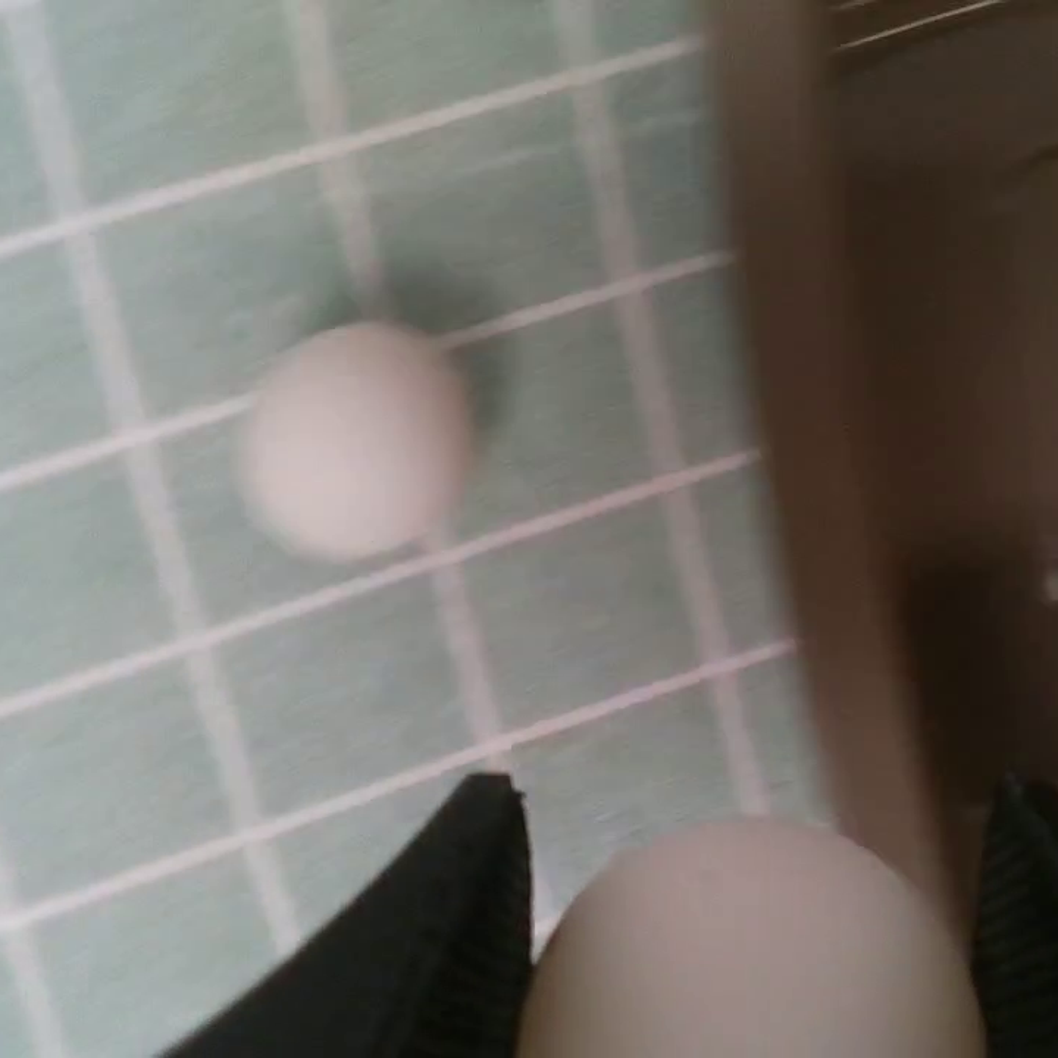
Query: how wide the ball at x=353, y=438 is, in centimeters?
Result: about 4.0 centimeters
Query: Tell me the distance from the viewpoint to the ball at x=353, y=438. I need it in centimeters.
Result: about 23.0 centimeters
